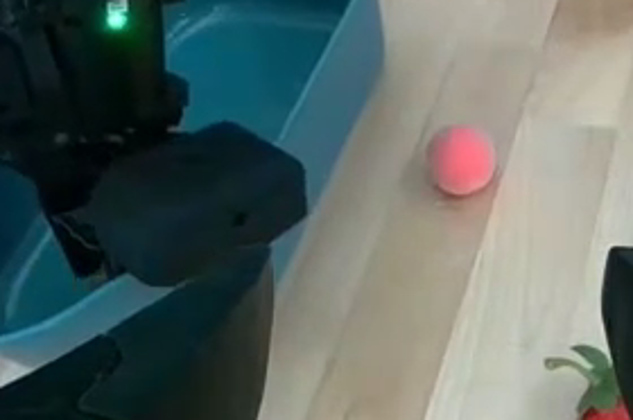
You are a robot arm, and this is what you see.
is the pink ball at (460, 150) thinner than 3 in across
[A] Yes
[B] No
[A] Yes
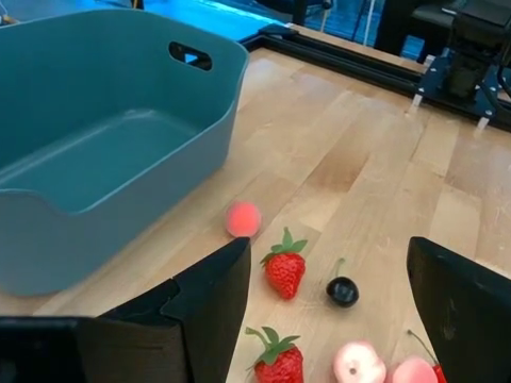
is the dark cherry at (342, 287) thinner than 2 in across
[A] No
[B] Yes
[B] Yes
